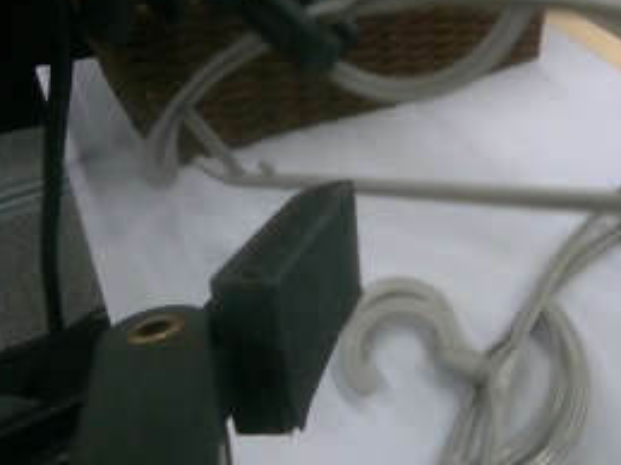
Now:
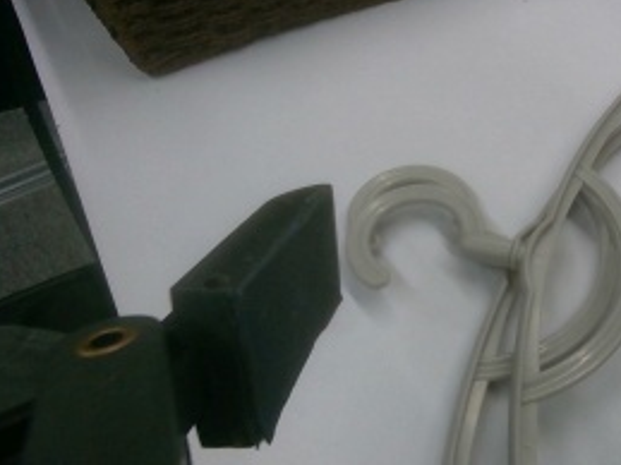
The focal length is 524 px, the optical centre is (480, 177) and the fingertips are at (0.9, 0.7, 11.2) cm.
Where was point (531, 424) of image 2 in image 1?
out of view
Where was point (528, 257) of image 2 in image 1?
[495, 371]
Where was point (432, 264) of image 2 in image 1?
[412, 371]
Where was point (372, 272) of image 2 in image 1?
[361, 377]
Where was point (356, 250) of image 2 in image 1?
[348, 356]
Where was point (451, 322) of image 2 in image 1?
[426, 427]
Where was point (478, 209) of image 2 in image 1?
[454, 324]
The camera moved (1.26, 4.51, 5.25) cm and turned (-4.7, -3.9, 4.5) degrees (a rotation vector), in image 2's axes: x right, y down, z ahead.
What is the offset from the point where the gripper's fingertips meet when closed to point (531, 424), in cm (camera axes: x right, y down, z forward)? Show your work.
In image 1: out of view, so can't triangulate
Depth by eye ≈ 19.7 cm
Right of the camera = (x − centre x) × depth / focal length = (531 − 480) × 19.7 / 524 = 1.9 cm
Down from the camera = (y − centre y) × depth / focal length = (424 − 177) × 19.7 / 524 = 9.3 cm
From the fingertips = (right, down, depth) − fingertips = (1.9, 9.3, 19.7) − (0.9, 0.7, 11.2) = (1.0, 8.6, 8.5) cm
Between the fingers? no
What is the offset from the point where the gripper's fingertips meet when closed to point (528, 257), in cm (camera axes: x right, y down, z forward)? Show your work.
In image 1: (495, 371)
Lens distortion: small
With the camera's turn undone = (495, 371) rotated by (4.7, 3.9, -4.5) degrees = (543, 321)
Parallax in y = 321 − 257 = 64 px
Pixels from centre = 321 − 177 = 144 px
Depth = (focal length × move down − pixels from centre × move ahead) / parallax = (524 × 4.51 − 144 × 5.25) / 64 = (2363.24 − 756) / 64 = 1607.24 / 64 = 25.1 cm
Right of the camera = (x − centre x) × depth / focal length = (528 − 480) × 25.1 / 524 = 2.3 cm
Down from the camera = (y − centre y) × depth / focal length = (257 − 177) × 25.1 / 524 = 3.8 cm
From the fingertips = (right, down, depth) − fingertips = (2.3, 3.8, 25.1) − (0.9, 0.7, 11.2) = (1.4, 3.1, 13.9) cm
Between the fingers? no
